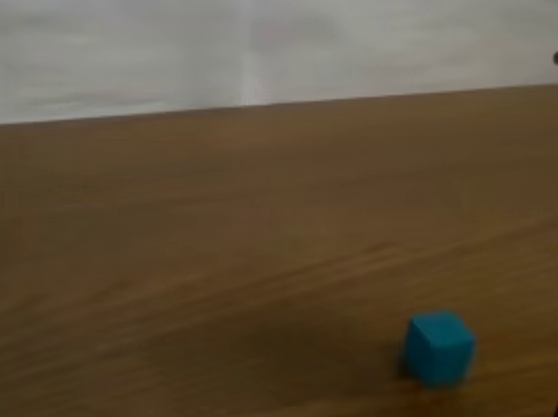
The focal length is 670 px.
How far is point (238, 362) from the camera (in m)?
0.368
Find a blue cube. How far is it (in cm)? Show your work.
Position in the image: (439, 347)
Opposite edges: (430, 387), (446, 310)
Apparent size = √((446 − 430)² + (387 − 310)²) = 79 px
True size ≈ 4.3 cm
Depth = focal length × true size ÷ apparent size = 670 × 4.3 ÷ 79 = 36.5 cm
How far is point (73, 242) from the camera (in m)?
0.460
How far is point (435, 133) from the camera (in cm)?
65.9
